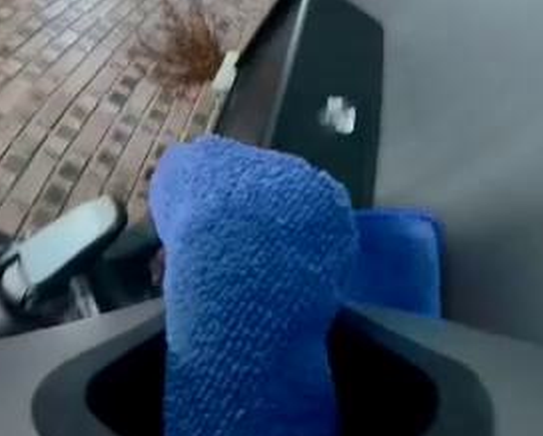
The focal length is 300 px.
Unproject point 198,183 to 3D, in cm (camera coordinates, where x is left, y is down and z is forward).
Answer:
(2.1, -1.0, 8.6)

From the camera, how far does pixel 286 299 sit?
78 millimetres

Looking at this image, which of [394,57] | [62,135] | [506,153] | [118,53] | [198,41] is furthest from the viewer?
[118,53]

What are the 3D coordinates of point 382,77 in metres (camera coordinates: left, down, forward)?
(-0.080, -0.097, 0.191)

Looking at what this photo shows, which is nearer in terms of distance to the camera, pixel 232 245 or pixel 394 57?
pixel 232 245

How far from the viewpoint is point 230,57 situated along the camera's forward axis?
55.5 cm

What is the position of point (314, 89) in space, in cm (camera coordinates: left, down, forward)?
(-2.5, -7.2, 15.9)

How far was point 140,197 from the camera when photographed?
0.688 meters

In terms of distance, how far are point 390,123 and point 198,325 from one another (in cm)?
15.9

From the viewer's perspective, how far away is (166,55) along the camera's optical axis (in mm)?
517

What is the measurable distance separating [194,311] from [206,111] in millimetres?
900

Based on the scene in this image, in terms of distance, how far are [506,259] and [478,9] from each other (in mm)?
136

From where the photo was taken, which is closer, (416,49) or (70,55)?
(416,49)

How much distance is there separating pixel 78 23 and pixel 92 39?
0.307 feet

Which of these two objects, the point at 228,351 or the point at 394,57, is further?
the point at 394,57

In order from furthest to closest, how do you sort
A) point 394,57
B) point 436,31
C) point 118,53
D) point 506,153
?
point 118,53
point 394,57
point 436,31
point 506,153

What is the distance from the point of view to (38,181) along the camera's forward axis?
1.864 ft

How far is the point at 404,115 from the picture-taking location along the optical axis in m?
0.164

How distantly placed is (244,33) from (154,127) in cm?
70.4

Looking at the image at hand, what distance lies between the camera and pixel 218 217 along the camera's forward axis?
79 millimetres

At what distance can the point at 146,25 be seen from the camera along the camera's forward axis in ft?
2.895

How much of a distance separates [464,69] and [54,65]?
955mm

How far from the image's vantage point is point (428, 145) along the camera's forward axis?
5.63 inches
